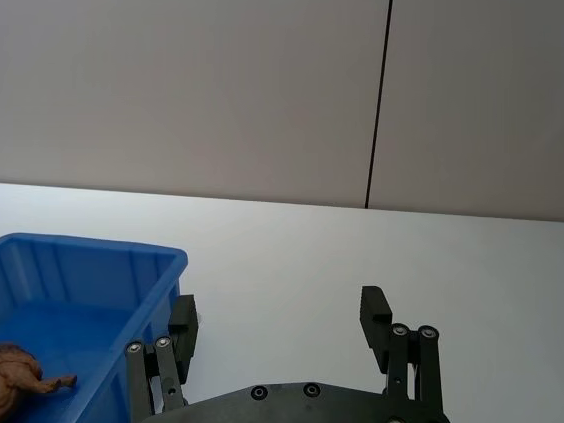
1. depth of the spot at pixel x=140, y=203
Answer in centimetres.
I'd say 58.5 centimetres.
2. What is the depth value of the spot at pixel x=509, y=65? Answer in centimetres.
Somewhere near 48.4 centimetres.
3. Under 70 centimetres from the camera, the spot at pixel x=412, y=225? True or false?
true
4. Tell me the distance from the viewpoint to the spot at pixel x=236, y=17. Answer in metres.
Depth: 0.499 metres.
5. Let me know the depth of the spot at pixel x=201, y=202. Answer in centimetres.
Maybe 59.5 centimetres.
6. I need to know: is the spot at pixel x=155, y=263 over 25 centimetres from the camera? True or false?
true
